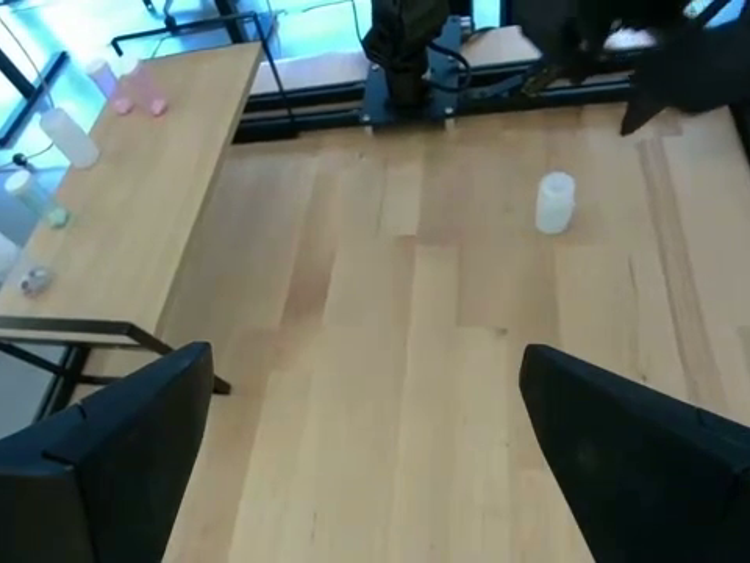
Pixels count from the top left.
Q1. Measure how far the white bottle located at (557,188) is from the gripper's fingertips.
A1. about 44.7 cm

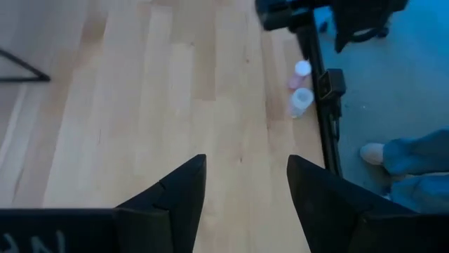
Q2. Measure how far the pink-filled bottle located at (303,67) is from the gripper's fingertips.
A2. about 32.0 cm

